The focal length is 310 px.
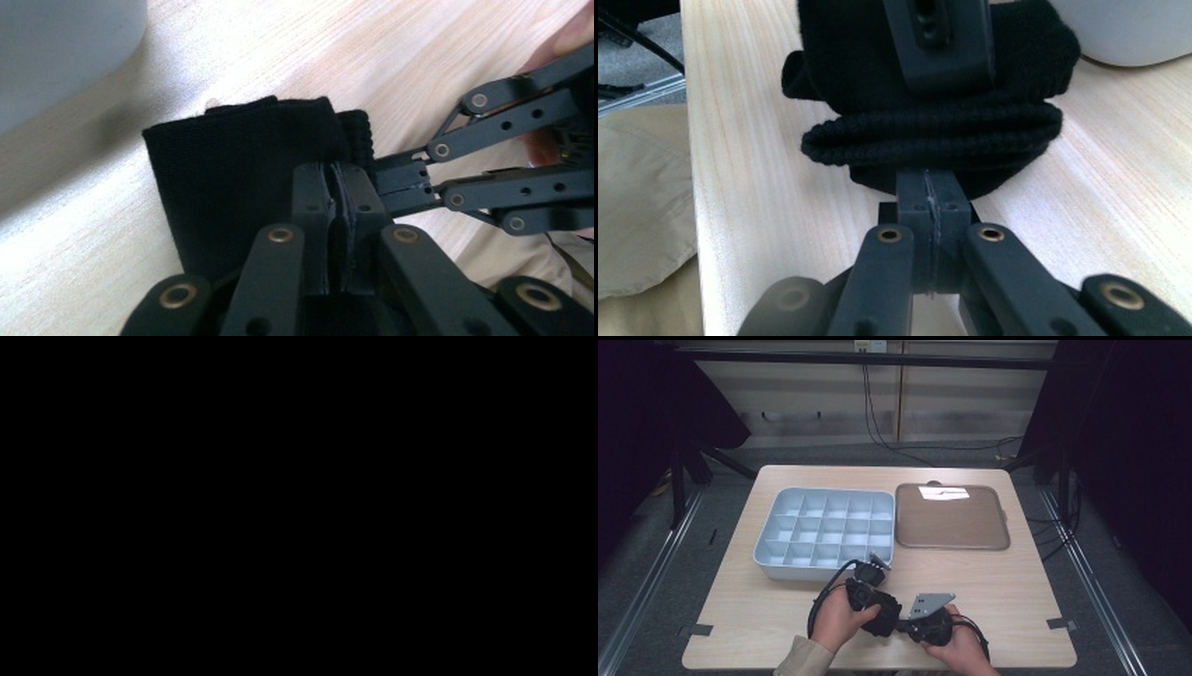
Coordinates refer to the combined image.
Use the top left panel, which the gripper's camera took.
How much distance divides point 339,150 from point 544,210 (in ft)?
0.271

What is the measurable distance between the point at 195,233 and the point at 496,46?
0.730ft

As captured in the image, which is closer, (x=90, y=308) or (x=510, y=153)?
(x=90, y=308)

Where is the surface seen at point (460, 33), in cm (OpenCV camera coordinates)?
(10.2, -8.4, 19.0)

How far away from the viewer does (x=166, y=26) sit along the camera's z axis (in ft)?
0.412

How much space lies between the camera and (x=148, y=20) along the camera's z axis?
0.123m

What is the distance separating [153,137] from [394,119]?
0.127m

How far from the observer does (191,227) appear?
3.70 inches

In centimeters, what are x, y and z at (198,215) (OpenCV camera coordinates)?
(-3.0, 1.4, 9.3)

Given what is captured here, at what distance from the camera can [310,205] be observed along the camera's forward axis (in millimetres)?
79

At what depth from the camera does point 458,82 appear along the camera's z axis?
18.8 cm

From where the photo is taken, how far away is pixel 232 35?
0.136m

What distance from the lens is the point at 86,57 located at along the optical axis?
8.8 centimetres

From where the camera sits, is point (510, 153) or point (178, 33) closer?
point (178, 33)

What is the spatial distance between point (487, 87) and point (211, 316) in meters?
0.120

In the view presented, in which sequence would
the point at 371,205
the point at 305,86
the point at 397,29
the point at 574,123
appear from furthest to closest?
the point at 397,29
the point at 305,86
the point at 574,123
the point at 371,205

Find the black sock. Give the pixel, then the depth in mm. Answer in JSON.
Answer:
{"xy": [238, 182], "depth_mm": 92}

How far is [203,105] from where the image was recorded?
0.130 metres
